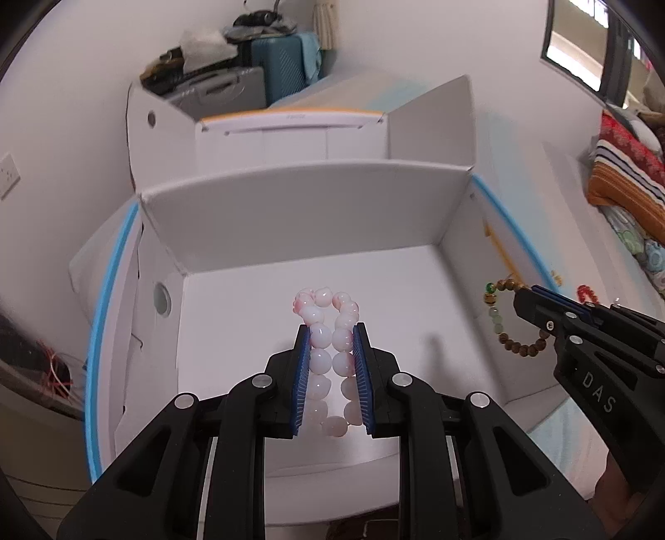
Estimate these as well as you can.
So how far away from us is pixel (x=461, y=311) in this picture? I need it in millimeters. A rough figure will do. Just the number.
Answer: 260
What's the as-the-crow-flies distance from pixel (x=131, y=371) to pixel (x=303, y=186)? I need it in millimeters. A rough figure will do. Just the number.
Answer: 206
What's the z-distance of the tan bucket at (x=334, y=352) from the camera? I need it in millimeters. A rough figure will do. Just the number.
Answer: not in the image
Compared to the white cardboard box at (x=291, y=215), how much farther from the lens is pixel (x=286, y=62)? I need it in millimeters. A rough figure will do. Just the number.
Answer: 476
